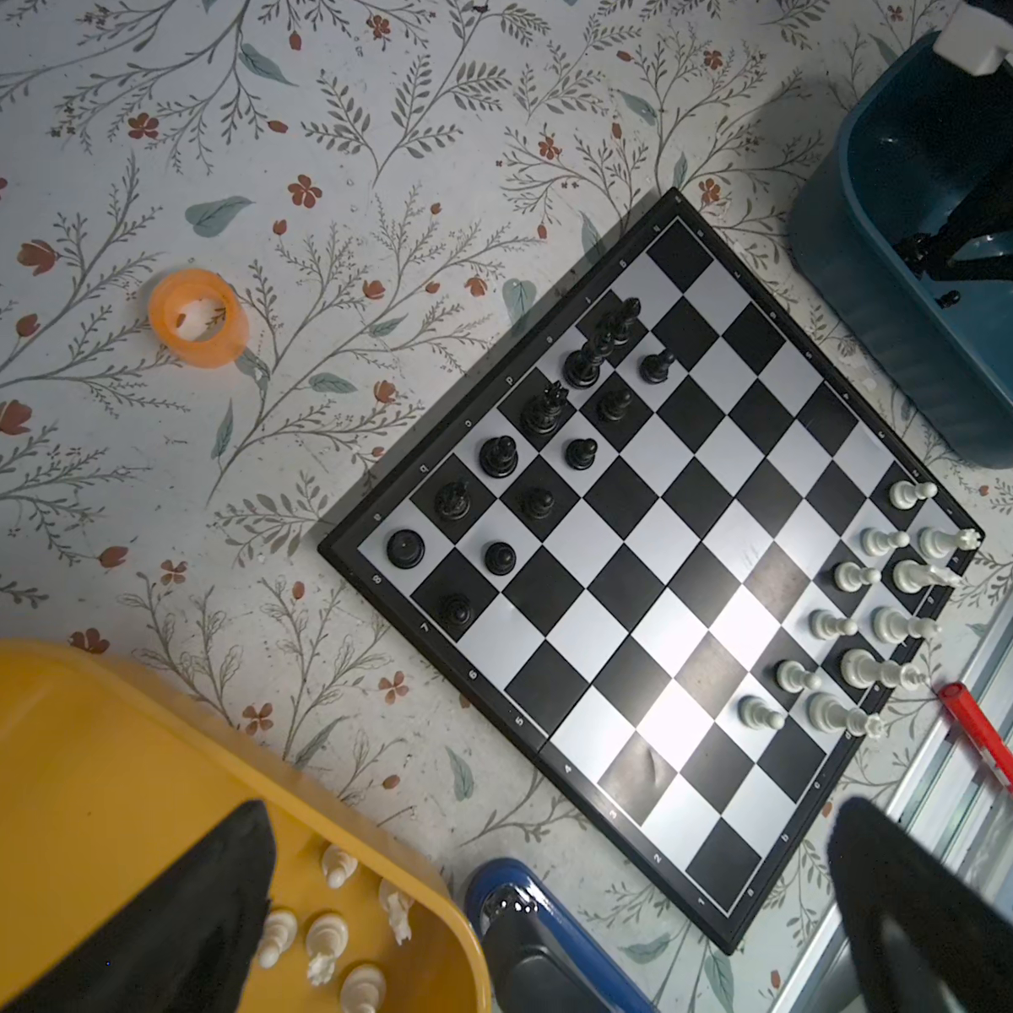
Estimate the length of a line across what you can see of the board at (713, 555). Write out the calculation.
Actual size ~ 27.8 cm
Edge pixels: (521, 750), (865, 403)
Apparent size = sqrt((865 - 521)**2 + (750 - 403)**2) = 489 px
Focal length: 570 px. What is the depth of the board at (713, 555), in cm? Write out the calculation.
Distance from the camera = focal length * actual size / apparent size = 570 * 27.8 / 489 = 32.4 cm
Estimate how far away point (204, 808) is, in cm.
25.5
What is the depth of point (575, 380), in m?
0.303
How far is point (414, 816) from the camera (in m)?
0.278
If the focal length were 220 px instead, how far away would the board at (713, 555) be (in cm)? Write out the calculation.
Distance from the camera = focal length * actual size / apparent size = 220 * 27.8 / 489 = 12.5 cm
